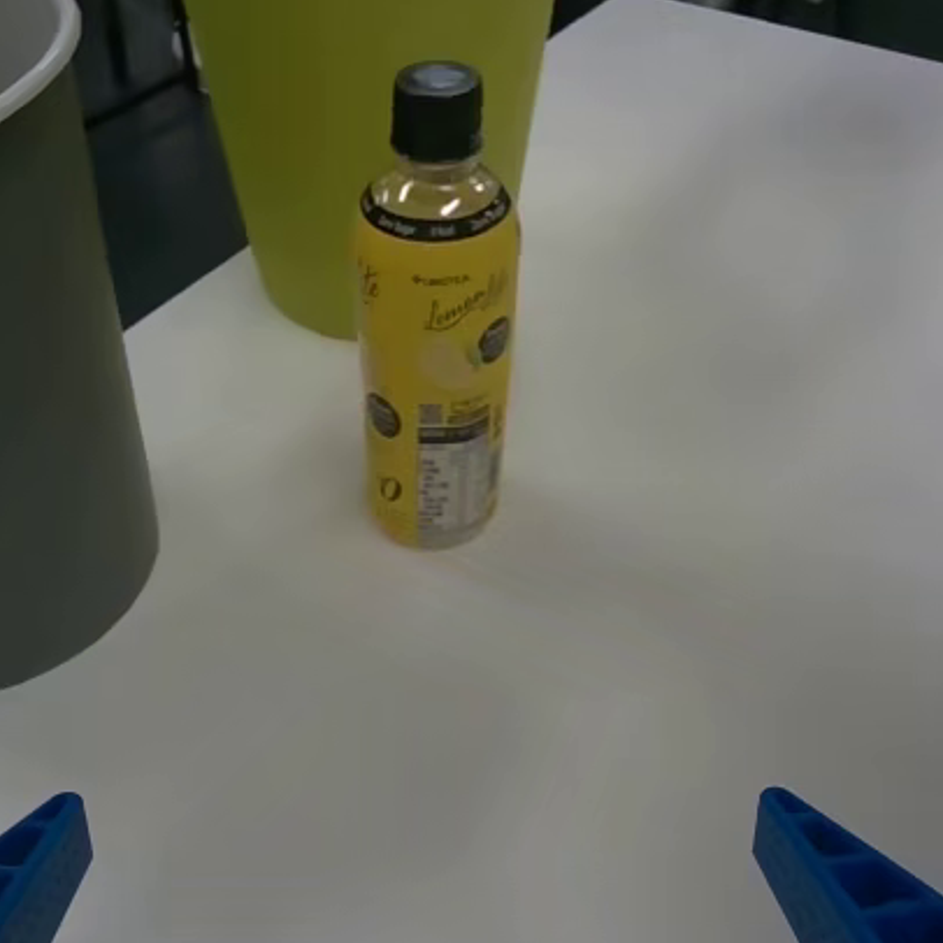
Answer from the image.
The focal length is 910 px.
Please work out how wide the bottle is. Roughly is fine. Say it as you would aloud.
Six centimetres.
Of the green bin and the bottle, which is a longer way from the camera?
The green bin.
